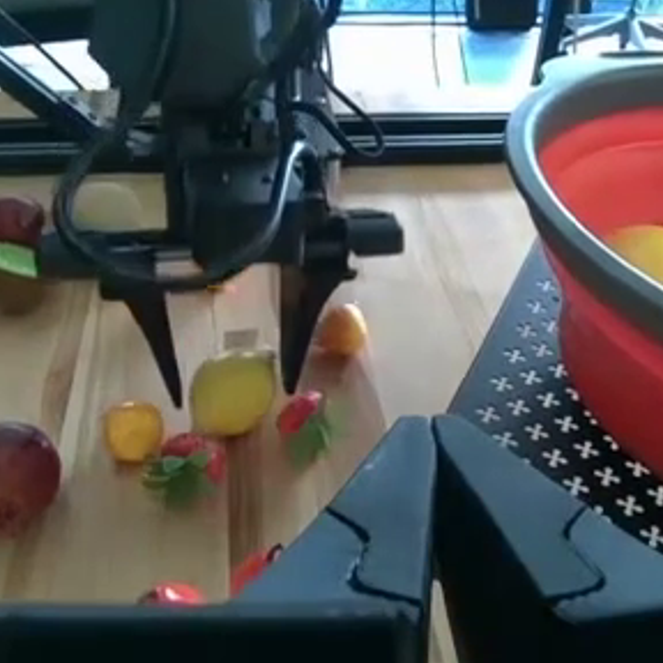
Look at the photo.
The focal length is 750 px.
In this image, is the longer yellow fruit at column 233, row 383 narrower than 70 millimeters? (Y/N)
Y
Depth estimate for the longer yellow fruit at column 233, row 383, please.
The depth is 392 millimeters.
